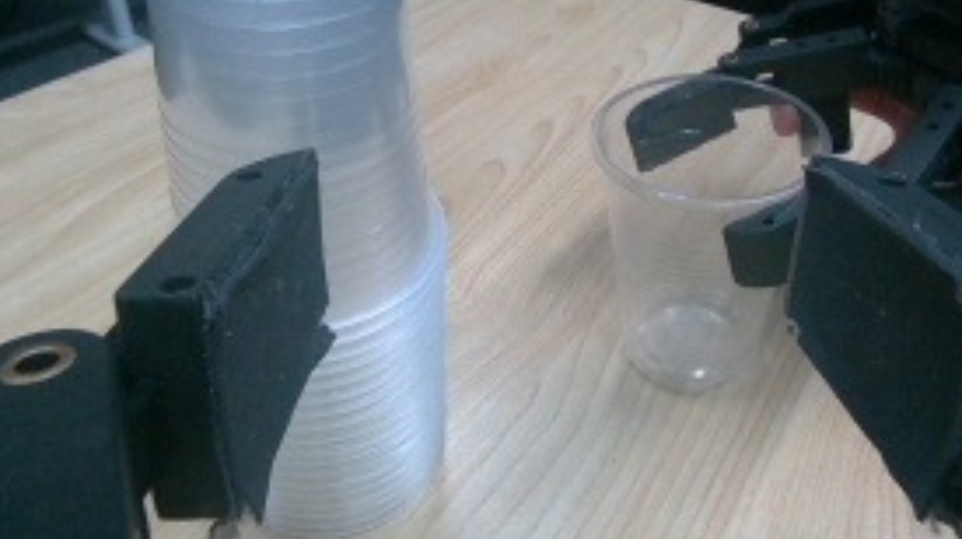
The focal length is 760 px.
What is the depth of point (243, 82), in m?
0.145
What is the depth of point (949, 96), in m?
0.223
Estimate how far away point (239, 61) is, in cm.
14.3
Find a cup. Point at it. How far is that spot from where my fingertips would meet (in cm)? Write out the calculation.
Where the fingertips would meet: pixel (554, 233), depth ~ 11.4 cm
Cup: pixel (708, 138), depth ~ 26.5 cm
Forward = object depth - fingertip depth = 26.5 - 11.4 = 15.1 cm
Right of the fingertips ~ 6.6 cm
Down from the fingertips ~ -2.3 cm
Distance = sqrt(forward**2 + right**2 + down**2) = sqrt(15.1**2 + 6.6**2 + (-2.3)**2) = 16.6 cm
